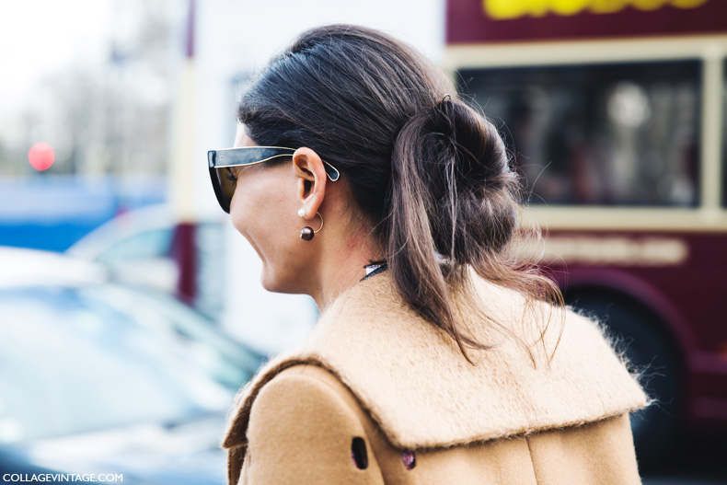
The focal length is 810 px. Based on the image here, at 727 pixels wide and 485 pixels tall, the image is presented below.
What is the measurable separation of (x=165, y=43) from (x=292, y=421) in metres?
29.8

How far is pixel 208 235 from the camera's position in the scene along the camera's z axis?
21.9 feet

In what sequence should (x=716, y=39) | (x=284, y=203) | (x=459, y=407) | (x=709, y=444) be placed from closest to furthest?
(x=459, y=407)
(x=284, y=203)
(x=716, y=39)
(x=709, y=444)

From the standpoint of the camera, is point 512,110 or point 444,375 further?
point 512,110

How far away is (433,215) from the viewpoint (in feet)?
4.14

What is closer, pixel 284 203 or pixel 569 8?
pixel 284 203

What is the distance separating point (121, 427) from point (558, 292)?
1878 mm

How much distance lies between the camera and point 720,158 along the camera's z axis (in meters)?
5.21

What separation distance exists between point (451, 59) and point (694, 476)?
3.25 m

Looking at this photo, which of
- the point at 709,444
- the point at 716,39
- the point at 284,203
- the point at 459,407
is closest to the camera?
the point at 459,407

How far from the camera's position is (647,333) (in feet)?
17.6

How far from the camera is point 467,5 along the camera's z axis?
5746 mm

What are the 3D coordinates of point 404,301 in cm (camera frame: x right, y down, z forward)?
(6, 9, 120)

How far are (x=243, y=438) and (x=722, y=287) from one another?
4.64 meters

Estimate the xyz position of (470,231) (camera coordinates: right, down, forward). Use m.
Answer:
(0.17, -0.02, 1.27)

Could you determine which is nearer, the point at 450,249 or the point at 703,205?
the point at 450,249

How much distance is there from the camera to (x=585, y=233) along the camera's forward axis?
5.54m

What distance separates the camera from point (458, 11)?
18.9 feet

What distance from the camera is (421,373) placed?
1.12 m

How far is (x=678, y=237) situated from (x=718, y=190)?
39 cm

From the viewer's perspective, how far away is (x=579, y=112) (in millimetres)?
5645

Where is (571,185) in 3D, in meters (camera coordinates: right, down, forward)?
(1.46, -0.40, 5.67)

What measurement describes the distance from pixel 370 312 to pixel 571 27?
4.84 meters
